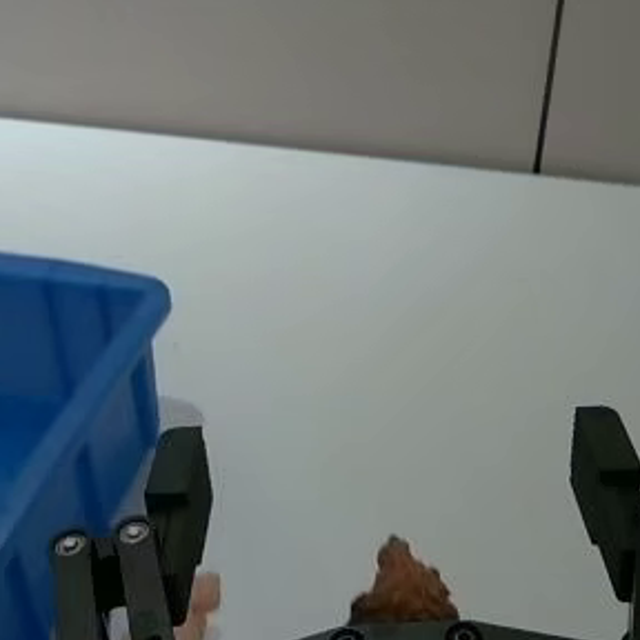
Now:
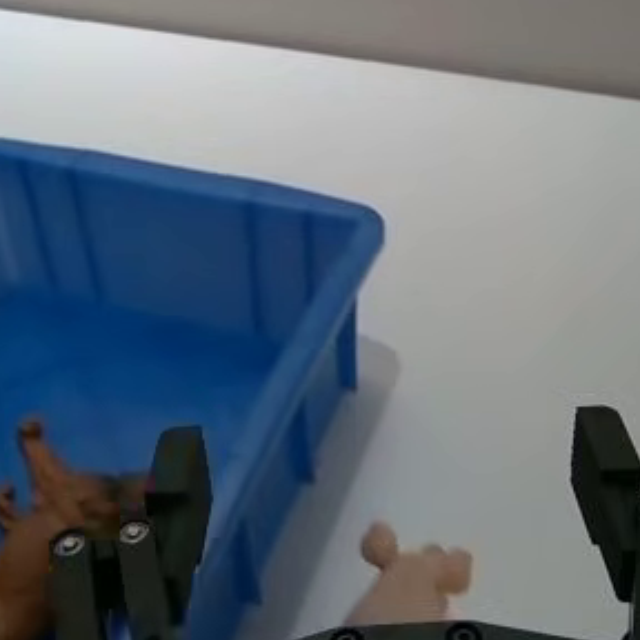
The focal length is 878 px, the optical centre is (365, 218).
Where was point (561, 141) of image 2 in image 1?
[368, 205]
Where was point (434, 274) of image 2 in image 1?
[241, 335]
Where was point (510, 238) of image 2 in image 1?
[313, 298]
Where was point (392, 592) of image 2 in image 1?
hidden
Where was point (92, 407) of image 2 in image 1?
out of view
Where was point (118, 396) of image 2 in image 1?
out of view
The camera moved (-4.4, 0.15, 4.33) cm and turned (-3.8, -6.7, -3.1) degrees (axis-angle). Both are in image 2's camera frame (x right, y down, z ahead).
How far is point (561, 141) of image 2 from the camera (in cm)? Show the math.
Same point in image 1: (368, 205)
Lens distortion: small
Without the rotation = (368, 205) rotated by (3.8, 6.7, 3.1) degrees = (474, 149)
Shift in x = 474 - 561 = -87 px
Pixels from centre = 474 - 365 = 109 px
Depth = (focal length * move right - pixels from centre * move ahead) / shift = (878 * (-4.4) - 109 * 4.33) / (-87) = (-3863.2 - 471.97) / (-87) = -4335.17 / (-87) = 49.8 cm
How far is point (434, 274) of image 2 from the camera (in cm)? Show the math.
Same point in image 1: (241, 335)
Lens distortion: small
Without the rotation = (241, 335) rotated by (3.8, 6.7, 3.1) degrees = (340, 271)
Shift in x = 340 - 434 = -94 px
Pixels from centre = 340 - 365 = -25 px
Depth = (focal length * move right - pixels from centre * move ahead) / shift = (878 * (-4.4) - (-25) * 4.33) / (-94) = (-3863.2 - (-108.25)) / (-94) = -3754.95 / (-94) = 39.9 cm
